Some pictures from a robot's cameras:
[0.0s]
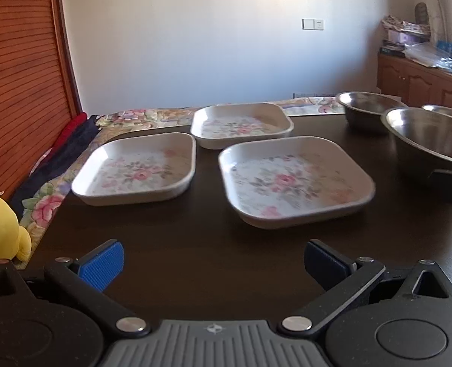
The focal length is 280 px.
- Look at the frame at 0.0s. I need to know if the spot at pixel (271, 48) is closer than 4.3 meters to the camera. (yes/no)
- Yes.
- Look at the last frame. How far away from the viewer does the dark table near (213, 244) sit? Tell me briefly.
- About 0.23 meters from the camera.
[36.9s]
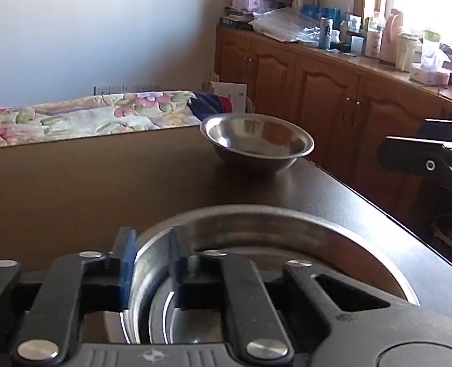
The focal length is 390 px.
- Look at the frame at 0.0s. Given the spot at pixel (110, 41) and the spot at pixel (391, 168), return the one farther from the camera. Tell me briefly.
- The farther one is the spot at pixel (110, 41).
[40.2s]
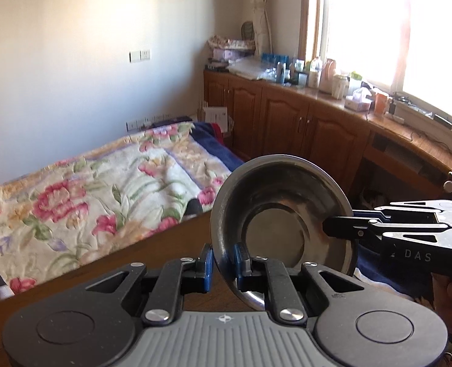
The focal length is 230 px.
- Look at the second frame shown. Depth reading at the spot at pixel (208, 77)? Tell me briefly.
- The depth is 2.35 meters.
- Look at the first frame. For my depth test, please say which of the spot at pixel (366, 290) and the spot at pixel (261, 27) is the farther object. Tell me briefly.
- The spot at pixel (261, 27) is further away.
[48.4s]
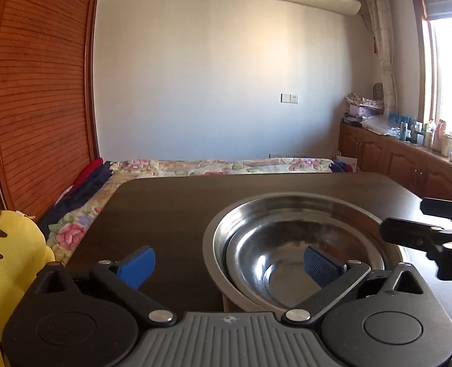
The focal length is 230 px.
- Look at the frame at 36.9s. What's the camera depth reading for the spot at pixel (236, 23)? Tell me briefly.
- Its depth is about 2.06 meters.
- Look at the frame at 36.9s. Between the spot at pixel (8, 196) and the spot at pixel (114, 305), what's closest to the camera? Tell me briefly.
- It looks like the spot at pixel (114, 305) is nearer.
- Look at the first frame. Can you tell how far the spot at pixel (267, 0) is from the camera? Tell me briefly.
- About 1.70 meters.
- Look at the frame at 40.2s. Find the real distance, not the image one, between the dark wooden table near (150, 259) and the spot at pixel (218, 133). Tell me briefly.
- 1.04 meters
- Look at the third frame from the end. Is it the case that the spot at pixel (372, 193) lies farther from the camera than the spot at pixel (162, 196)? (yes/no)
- Yes.
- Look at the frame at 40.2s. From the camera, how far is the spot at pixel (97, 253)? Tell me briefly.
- Its depth is about 0.57 meters.
